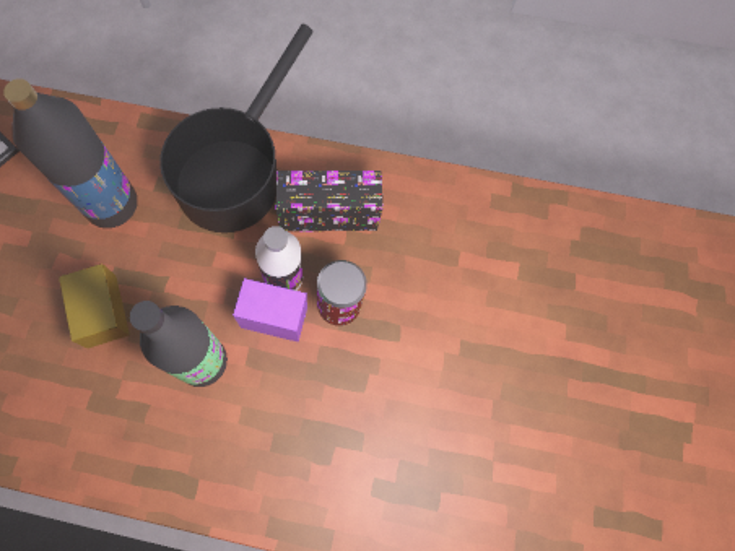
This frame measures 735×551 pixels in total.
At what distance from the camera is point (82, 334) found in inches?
31.09

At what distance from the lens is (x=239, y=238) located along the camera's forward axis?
0.914m

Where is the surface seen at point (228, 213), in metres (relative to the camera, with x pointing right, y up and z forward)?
(-0.202, 0.090, 0.839)

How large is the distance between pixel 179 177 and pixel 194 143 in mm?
60

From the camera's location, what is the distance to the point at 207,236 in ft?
2.985

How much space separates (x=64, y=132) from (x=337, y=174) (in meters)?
0.368

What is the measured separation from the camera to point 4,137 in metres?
0.915

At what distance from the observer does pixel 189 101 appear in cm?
176.7

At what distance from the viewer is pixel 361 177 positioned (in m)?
0.857

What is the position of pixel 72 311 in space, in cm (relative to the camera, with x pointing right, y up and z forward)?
(-41.3, -5.0, 79.7)

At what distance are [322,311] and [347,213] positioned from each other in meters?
0.147

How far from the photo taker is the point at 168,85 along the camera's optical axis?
177.7 cm

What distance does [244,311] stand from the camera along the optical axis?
796 millimetres

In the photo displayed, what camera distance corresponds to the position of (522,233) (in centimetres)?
95.4

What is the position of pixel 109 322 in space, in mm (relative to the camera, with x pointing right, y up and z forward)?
(-359, -65, 797)
